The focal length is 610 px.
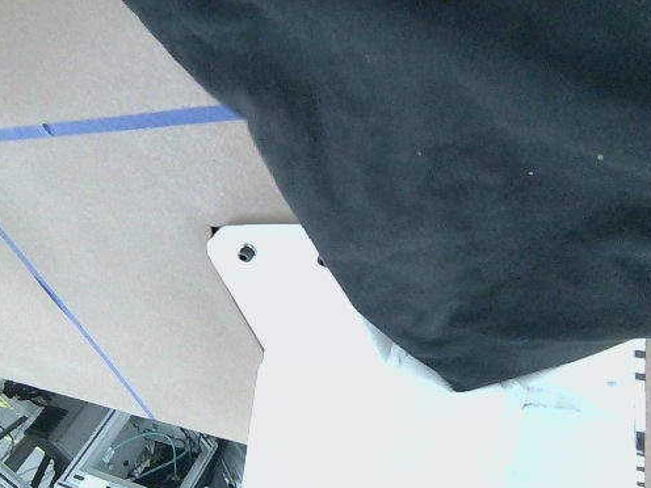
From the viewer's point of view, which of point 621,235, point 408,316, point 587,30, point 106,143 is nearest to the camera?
point 587,30

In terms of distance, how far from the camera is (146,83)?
35.2 centimetres

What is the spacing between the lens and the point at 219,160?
1.214 feet

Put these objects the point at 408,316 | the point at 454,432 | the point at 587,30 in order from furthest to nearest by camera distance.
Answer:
the point at 454,432, the point at 408,316, the point at 587,30

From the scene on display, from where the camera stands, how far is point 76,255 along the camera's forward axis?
0.53m

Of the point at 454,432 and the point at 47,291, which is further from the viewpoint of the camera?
the point at 47,291

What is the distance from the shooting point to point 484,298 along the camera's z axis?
315mm

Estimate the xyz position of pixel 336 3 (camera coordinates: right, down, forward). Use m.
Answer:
(0.005, -0.099, 0.253)

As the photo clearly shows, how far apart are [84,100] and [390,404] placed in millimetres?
273

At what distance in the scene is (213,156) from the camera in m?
0.37

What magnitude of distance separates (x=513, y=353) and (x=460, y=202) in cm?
10.4

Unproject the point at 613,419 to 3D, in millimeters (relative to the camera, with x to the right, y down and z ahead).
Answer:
(175, 107, 371)

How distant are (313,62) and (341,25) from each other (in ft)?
0.09

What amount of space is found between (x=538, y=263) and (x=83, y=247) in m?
0.38

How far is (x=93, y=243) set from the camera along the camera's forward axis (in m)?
0.50

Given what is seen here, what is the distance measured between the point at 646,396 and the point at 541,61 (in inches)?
8.96

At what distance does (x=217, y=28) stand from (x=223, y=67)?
20 millimetres

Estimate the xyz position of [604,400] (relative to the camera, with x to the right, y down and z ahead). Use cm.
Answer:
(16.7, 9.4, 36.6)

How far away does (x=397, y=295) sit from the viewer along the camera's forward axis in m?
0.33

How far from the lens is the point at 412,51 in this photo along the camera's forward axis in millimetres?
247

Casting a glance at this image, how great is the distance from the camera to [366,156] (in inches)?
11.63

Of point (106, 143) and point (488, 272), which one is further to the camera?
point (106, 143)

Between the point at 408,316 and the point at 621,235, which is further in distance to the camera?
the point at 408,316
